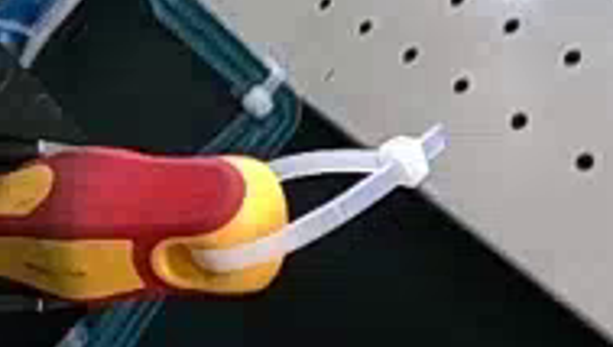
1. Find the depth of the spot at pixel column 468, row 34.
I'd estimate 27.0cm.
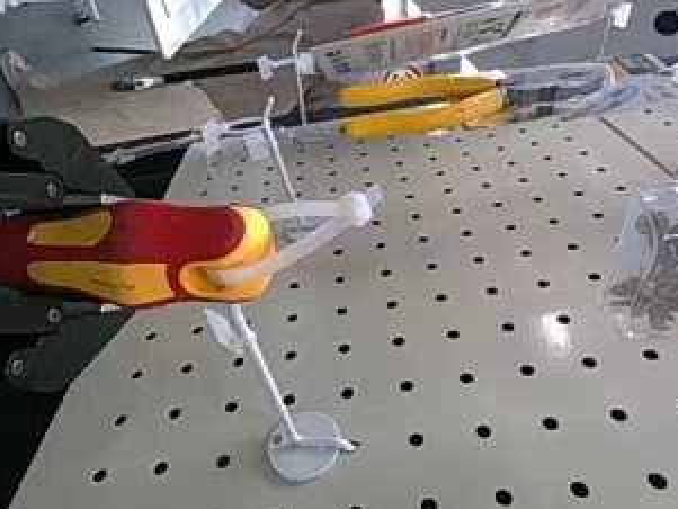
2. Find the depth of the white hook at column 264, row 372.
I'd estimate 18.4cm.
